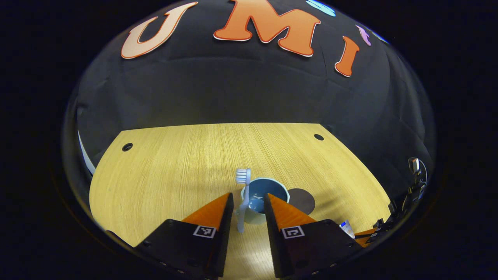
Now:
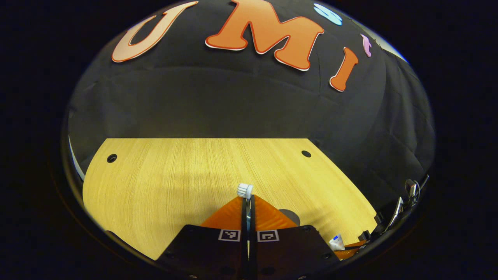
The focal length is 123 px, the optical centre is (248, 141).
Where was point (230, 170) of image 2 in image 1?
[245, 150]
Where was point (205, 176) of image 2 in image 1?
[220, 156]
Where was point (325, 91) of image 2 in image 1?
[332, 76]
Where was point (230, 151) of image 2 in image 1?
[244, 133]
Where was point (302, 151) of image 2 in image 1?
[315, 135]
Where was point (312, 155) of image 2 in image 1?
[325, 139]
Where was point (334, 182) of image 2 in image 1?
[347, 165]
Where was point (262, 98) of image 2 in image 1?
[272, 82]
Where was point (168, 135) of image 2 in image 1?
[183, 122]
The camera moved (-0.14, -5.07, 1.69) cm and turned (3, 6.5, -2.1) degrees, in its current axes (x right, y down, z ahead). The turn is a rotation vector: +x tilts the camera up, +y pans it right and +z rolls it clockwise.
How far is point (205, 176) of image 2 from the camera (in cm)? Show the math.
Same point in image 1: (220, 156)
Lens distortion: too large to triangulate
Depth ≈ 34.1 cm
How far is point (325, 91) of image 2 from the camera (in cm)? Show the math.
Same point in image 1: (332, 76)
Lens distortion: too large to triangulate
Depth ≈ 46.7 cm
